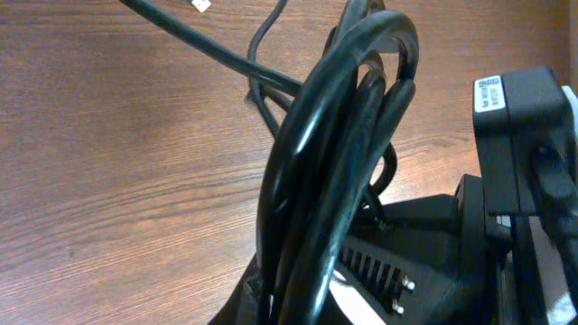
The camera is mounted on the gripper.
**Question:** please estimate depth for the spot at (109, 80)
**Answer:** 24.0 cm

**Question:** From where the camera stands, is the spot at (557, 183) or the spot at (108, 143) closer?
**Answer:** the spot at (557, 183)

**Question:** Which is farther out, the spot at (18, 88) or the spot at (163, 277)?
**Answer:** the spot at (163, 277)

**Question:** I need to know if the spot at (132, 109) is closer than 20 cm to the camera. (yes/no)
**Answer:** no

